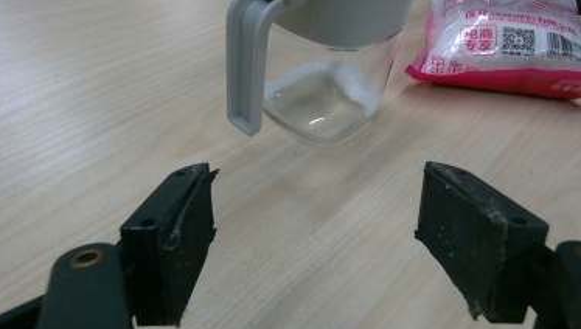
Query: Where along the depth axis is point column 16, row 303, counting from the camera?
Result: around 14.2 cm
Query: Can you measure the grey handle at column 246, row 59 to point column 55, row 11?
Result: around 28.2 cm
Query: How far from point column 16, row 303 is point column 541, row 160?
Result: around 29.9 cm
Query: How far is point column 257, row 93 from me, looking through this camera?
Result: around 16.7 cm
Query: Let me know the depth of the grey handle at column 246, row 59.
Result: around 15.6 cm
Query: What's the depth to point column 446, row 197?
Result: around 8.4 cm
